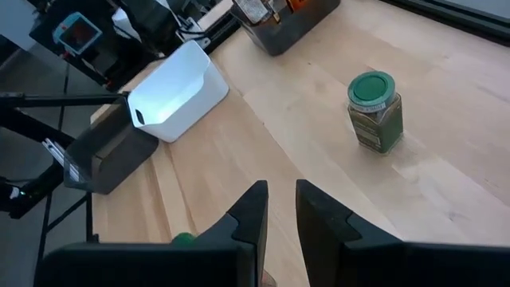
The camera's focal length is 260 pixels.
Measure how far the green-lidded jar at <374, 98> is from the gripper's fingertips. 18.7 centimetres
